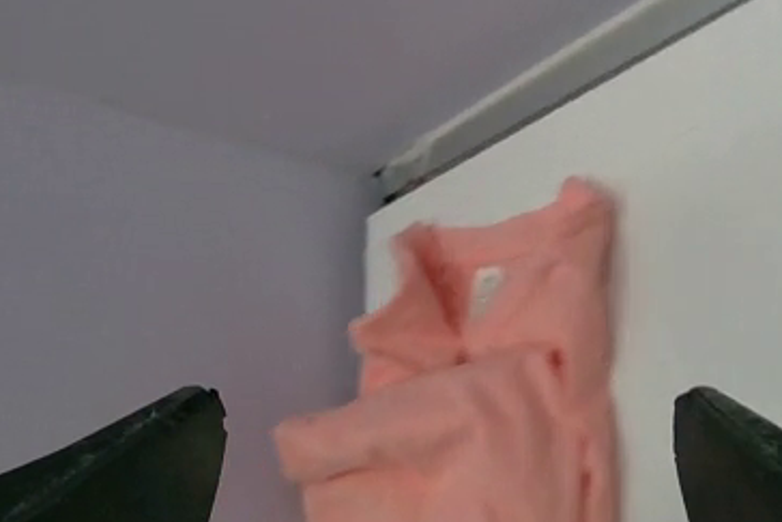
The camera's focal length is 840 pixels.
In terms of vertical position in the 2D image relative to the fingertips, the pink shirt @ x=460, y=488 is further down.
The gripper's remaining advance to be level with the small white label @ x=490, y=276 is 0.252 m.
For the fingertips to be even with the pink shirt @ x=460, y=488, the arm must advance 0.123 m.
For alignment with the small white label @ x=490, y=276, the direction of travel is right.
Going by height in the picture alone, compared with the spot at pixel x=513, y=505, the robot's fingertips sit higher.
